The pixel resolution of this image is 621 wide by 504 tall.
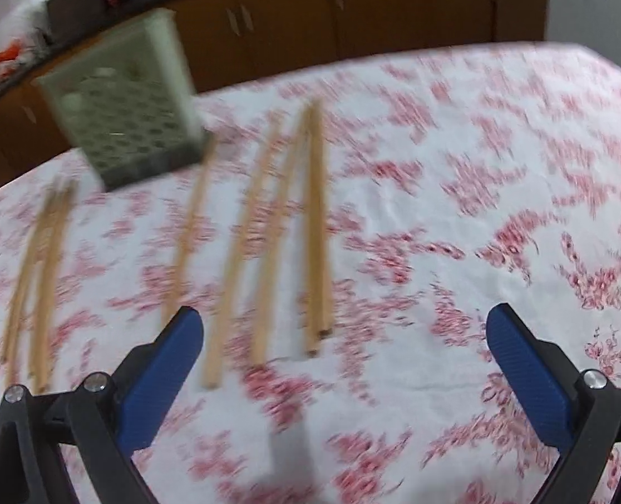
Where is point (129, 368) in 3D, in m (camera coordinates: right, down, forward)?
(-0.049, 0.032, 0.080)

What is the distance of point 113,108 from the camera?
0.251m

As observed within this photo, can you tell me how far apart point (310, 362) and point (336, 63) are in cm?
148.0

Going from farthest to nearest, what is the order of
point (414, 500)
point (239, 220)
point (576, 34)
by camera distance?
point (576, 34), point (239, 220), point (414, 500)

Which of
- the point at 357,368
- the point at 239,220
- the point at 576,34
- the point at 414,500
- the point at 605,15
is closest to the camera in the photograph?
the point at 414,500

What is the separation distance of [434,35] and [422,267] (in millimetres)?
1555

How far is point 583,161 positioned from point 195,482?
14.32 inches

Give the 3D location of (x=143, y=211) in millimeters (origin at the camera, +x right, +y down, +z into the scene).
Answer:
(-149, -32, 279)

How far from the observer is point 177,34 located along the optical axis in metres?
1.122

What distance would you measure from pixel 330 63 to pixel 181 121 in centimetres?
130.2

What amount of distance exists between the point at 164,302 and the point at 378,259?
0.469 feet

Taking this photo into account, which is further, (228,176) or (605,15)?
(605,15)

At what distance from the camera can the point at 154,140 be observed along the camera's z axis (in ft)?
0.940

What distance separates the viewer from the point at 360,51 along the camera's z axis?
1.318 metres

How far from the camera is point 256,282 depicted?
0.695ft

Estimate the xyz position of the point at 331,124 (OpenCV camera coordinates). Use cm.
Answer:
(1.9, -12.3, 31.2)

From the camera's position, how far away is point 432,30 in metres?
1.254

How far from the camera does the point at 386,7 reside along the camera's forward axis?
1159 millimetres

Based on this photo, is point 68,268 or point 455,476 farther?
point 68,268

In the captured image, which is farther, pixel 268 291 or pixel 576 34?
pixel 576 34

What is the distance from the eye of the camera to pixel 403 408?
0.149 metres

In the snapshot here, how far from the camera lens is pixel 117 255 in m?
0.250

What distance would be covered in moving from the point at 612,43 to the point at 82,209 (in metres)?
1.852
